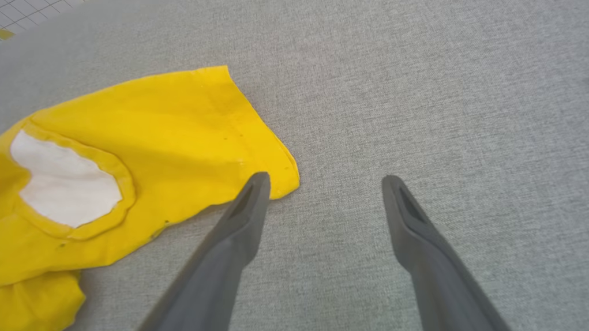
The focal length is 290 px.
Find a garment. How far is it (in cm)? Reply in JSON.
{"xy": [111, 165], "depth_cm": 16.1}
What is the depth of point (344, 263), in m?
0.137
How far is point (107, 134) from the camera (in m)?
0.155
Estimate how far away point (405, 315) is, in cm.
12.5
